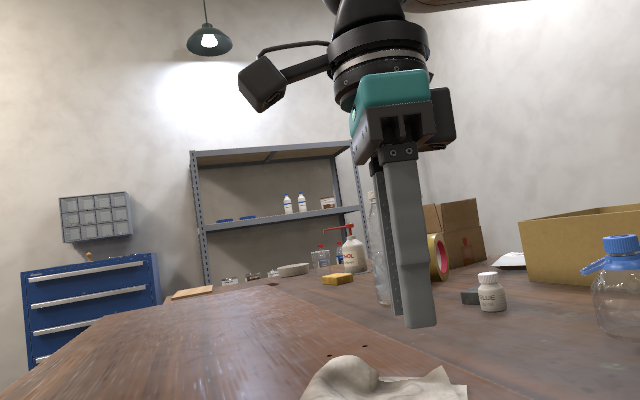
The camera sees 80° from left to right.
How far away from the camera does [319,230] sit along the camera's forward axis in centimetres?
324.3

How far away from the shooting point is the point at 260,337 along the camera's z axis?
442 millimetres

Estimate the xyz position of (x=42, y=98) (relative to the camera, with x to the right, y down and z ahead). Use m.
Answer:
(-1.955, -0.715, 2.710)

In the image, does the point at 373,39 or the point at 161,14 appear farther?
the point at 161,14

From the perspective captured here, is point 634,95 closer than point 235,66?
Yes

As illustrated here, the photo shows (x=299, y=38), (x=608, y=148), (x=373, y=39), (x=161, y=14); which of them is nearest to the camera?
(x=373, y=39)

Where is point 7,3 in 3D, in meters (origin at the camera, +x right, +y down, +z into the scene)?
(-2.206, -1.387, 2.715)

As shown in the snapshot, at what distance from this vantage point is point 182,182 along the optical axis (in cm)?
293.9

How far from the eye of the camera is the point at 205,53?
3054mm

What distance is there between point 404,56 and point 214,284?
9.548 feet

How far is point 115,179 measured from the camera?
279.3 cm

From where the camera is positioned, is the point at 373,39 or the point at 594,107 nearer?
the point at 373,39

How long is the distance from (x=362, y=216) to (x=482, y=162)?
3.386 feet

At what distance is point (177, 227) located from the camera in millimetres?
2887

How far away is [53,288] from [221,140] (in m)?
1.508

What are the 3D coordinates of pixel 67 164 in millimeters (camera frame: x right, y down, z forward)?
(-1777, -250, 2707)

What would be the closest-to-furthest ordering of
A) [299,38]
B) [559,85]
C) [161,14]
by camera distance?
1. [559,85]
2. [161,14]
3. [299,38]

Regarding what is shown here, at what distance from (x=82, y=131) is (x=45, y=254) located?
0.889 m

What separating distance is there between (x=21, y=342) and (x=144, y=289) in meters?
0.954

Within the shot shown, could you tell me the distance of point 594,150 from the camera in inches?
85.56

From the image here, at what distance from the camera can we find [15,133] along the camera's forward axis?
263.1cm

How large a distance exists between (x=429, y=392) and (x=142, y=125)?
3.092m

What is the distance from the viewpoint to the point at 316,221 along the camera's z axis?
127.75 inches
